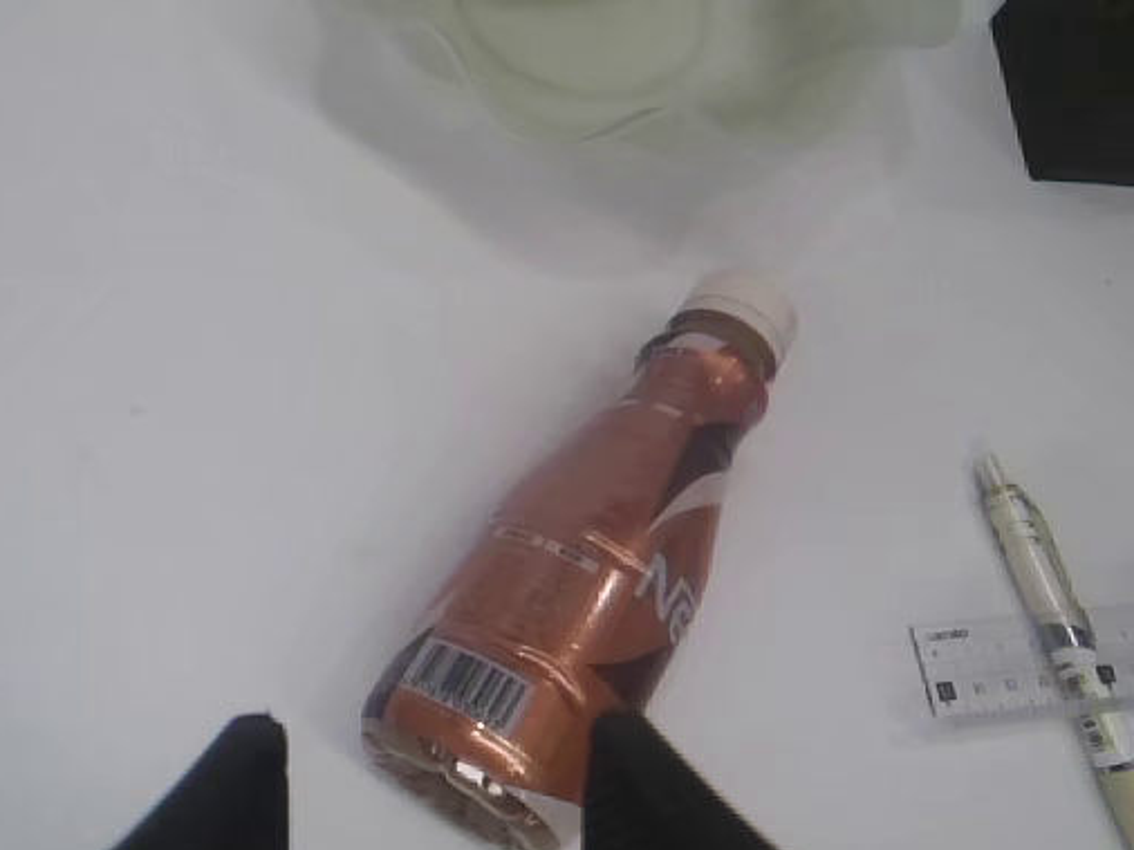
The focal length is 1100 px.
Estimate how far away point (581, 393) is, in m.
0.330
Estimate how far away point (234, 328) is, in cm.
32.3
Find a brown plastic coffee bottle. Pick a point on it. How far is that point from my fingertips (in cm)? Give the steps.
Where the fingertips would meet: at (439, 792), depth ≈ 12.0 cm
Brown plastic coffee bottle: at (559, 626), depth ≈ 24.3 cm
Ahead = object depth - fingertip depth = 24.3 - 12.0 = 12.3 cm
Right of the fingertips ≈ 2.9 cm
Down from the fingertips ≈ -0.4 cm
Total distance = sqrt(ahead^2 + right^2 + down^2) = sqrt(12.3^2 + 2.9^2 + (-0.4)^2) = 12.6 cm
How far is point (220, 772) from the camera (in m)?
0.102
